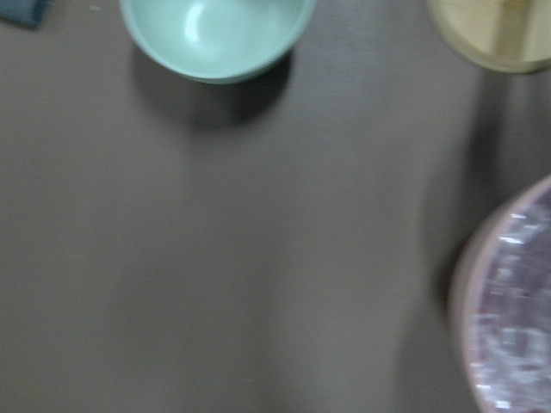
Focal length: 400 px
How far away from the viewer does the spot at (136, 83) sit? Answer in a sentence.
Seen from the camera, the spot at (136, 83) lies at a depth of 33.4 centimeters.

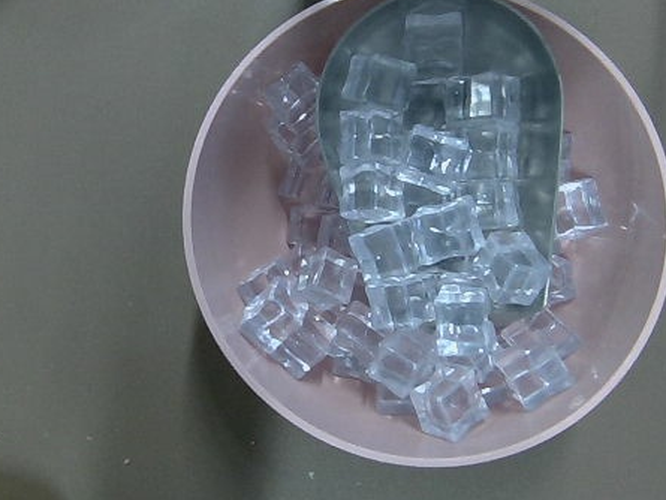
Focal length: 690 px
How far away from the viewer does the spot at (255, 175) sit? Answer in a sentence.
Seen from the camera, the spot at (255, 175) lies at a depth of 34.1 centimeters.

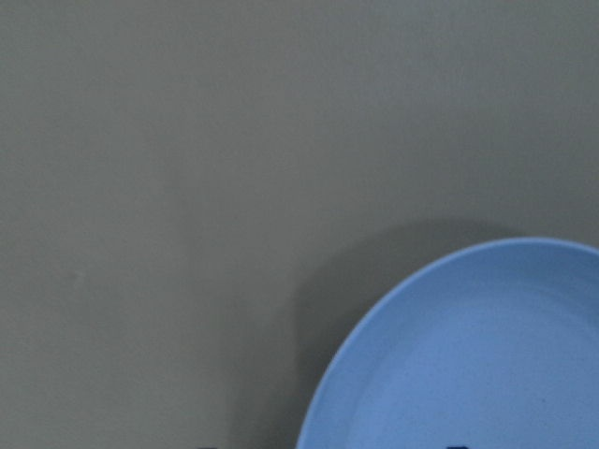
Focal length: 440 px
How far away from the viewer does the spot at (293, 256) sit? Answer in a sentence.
Seen from the camera, the spot at (293, 256) lies at a depth of 20.5 centimeters.

